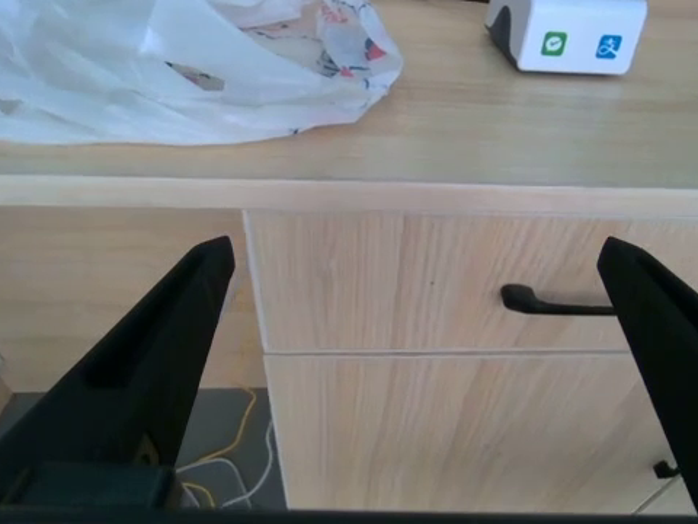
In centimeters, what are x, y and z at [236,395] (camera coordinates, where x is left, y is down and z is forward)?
(27.0, 31.7, 113.2)

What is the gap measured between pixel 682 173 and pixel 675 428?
23.4 cm

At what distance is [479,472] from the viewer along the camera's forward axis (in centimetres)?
48.2

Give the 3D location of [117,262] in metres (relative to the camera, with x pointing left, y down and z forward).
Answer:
(0.426, 0.002, 0.889)

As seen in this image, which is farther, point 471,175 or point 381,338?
point 381,338

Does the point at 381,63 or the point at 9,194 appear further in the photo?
the point at 381,63

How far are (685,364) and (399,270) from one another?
208mm

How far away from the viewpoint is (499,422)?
1.375 feet

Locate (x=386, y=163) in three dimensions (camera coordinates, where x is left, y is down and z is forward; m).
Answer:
(-0.019, -0.053, 0.258)

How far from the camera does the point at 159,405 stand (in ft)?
0.28

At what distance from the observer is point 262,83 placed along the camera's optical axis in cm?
24.7

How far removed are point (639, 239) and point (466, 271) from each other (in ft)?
0.35

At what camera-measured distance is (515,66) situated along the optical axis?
36.8 centimetres

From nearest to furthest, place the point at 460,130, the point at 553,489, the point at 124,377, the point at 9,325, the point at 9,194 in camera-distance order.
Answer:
the point at 124,377
the point at 9,194
the point at 460,130
the point at 553,489
the point at 9,325

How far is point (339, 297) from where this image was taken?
1.013ft

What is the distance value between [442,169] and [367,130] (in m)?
0.06

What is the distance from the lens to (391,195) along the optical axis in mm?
247

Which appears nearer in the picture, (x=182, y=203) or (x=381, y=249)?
(x=182, y=203)

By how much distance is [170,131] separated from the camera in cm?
24.9

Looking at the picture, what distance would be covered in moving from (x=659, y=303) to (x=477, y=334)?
0.24m

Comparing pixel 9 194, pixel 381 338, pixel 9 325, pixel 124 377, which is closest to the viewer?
pixel 124 377

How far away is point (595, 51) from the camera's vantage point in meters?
0.36

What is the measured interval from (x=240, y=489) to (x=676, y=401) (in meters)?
1.06
